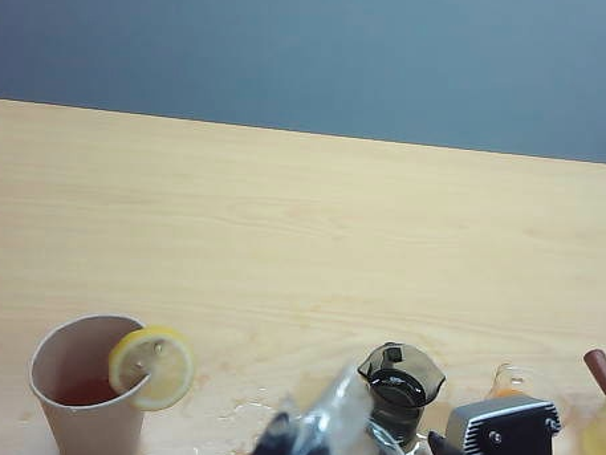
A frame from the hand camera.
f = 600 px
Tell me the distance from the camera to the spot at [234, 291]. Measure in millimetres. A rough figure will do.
588 mm
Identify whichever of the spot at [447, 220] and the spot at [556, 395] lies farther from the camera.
the spot at [447, 220]
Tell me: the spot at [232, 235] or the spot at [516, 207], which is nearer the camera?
the spot at [232, 235]
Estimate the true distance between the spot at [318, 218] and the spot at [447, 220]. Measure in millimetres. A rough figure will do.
162 mm
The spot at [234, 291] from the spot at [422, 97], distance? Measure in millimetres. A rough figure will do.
1326 mm
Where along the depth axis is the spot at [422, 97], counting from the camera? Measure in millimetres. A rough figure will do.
1762 mm
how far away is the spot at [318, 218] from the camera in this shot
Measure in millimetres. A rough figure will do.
695 mm
